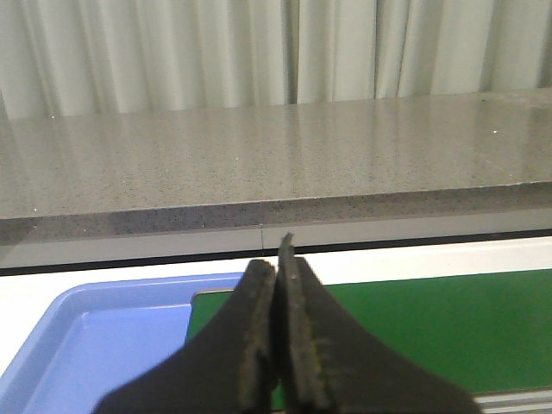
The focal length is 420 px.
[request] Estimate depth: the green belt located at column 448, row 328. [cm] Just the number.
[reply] 38.5
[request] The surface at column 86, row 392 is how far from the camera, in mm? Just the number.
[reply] 422
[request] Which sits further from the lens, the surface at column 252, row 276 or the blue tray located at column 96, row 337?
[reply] blue tray located at column 96, row 337
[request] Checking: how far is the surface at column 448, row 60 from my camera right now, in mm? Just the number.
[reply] 1171
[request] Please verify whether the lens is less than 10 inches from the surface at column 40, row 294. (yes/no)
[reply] No.
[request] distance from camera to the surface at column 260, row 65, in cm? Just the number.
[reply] 113.5
